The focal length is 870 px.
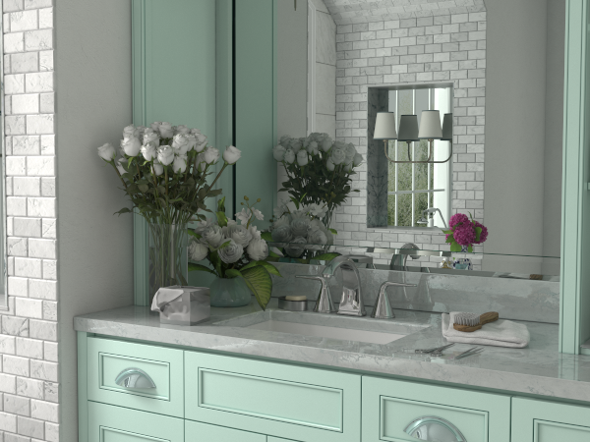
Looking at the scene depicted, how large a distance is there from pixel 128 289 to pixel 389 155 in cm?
103

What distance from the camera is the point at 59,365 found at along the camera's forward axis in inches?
111

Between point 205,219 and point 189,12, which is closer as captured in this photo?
point 205,219

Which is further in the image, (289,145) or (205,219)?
(289,145)

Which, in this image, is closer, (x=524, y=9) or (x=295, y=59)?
(x=524, y=9)

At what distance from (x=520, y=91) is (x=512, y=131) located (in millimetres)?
126

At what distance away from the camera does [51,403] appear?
9.29 feet

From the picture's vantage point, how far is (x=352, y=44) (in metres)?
3.08

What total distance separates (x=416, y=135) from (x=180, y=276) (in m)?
0.93

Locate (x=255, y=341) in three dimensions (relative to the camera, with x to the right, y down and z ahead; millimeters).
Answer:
(-114, 343, 2484)

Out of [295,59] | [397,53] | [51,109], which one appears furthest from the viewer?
[295,59]

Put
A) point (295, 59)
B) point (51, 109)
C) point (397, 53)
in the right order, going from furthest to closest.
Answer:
point (295, 59) > point (397, 53) > point (51, 109)

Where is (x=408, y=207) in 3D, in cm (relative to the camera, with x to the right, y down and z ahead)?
(39, -5, 300)

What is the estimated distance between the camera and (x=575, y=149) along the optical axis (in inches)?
89.6

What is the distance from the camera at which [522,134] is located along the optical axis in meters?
2.79

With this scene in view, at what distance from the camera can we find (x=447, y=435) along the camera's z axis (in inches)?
85.7

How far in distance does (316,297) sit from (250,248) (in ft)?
1.08

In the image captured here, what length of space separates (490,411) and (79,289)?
1421 millimetres

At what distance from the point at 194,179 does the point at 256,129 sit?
520 mm

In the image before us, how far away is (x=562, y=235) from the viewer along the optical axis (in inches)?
90.8

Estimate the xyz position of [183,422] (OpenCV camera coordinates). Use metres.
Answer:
(-0.34, 0.61, 2.64)

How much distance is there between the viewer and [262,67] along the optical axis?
328 cm

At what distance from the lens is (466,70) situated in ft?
9.42
